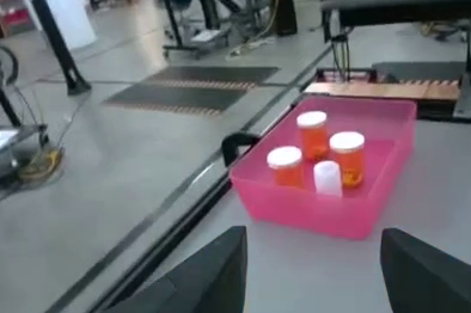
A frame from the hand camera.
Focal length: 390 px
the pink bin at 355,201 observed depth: 41.2 cm
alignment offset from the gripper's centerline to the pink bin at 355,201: 6.8 cm right, then 11.1 cm down
